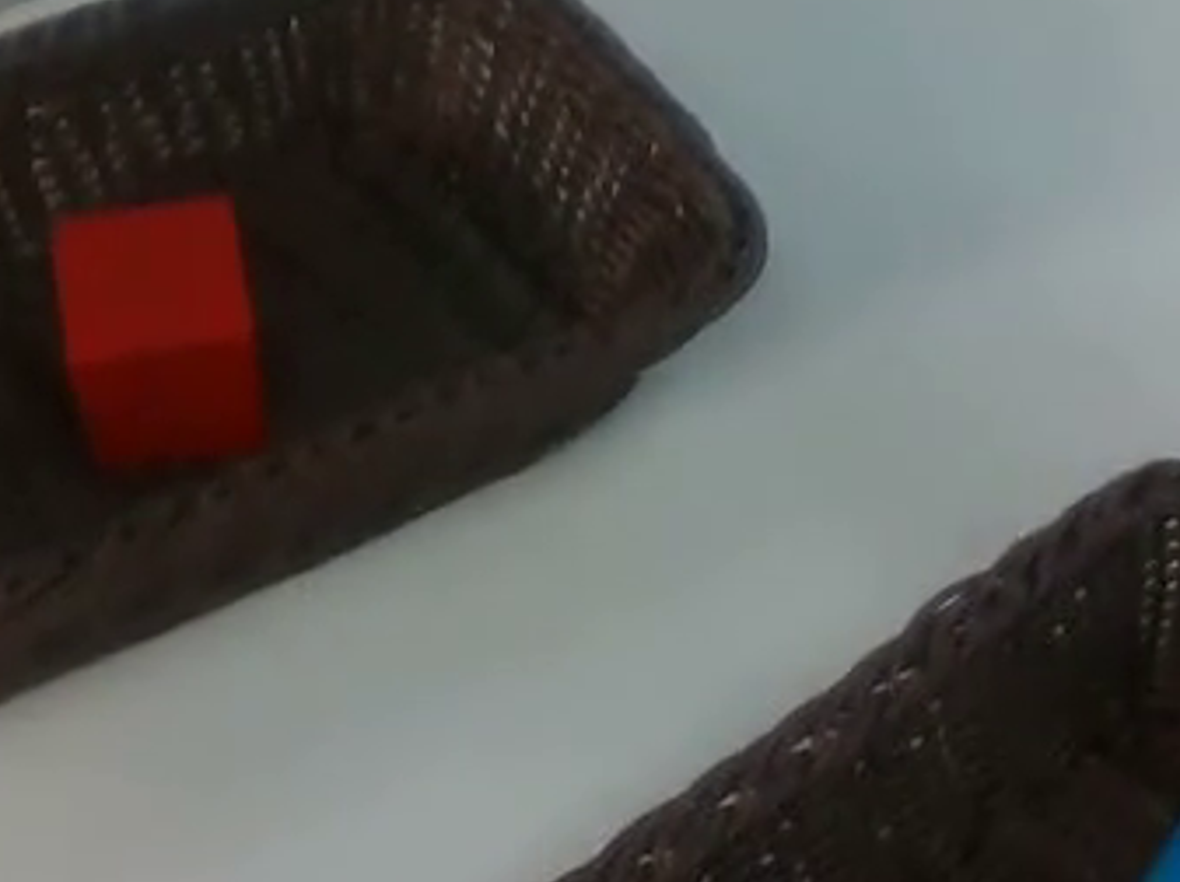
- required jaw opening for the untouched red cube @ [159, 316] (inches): 1.9
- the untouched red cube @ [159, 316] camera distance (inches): 21.8
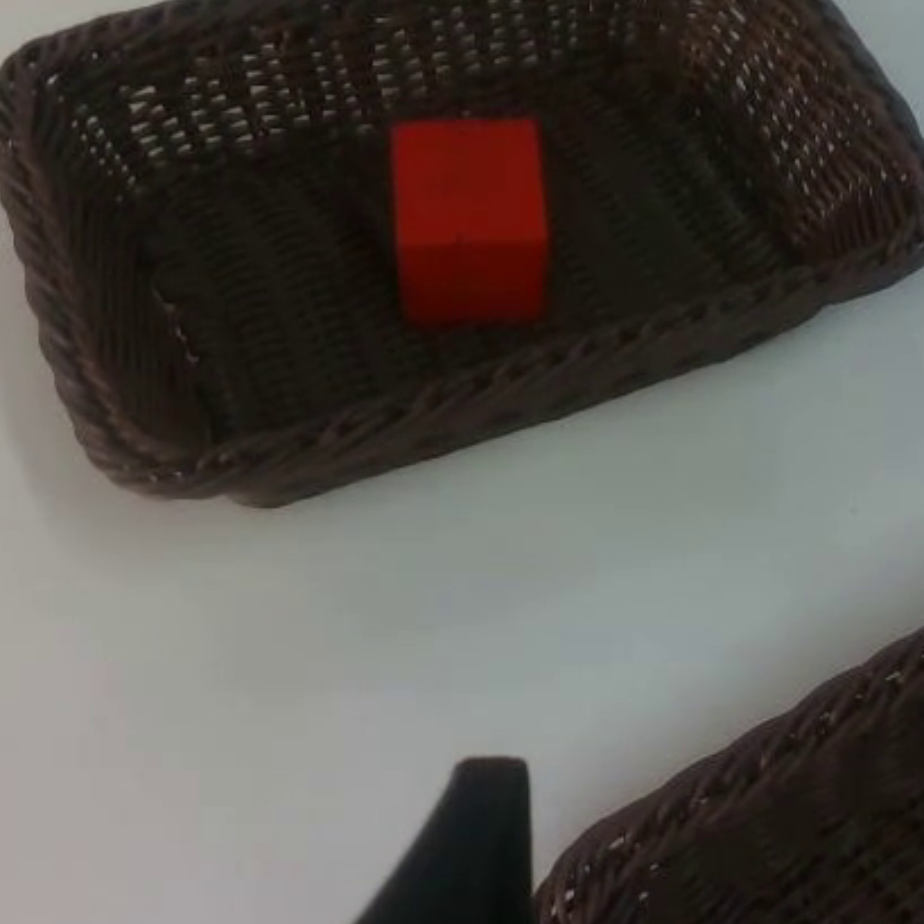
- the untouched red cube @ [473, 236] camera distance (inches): 17.5
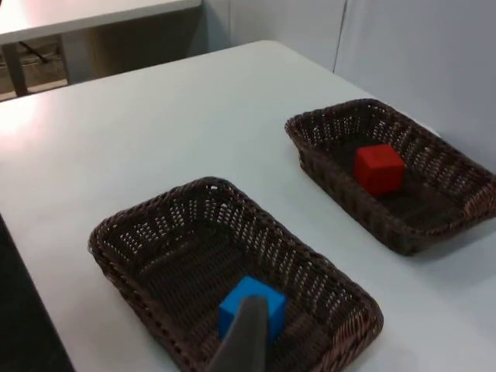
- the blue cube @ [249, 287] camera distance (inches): 18.7
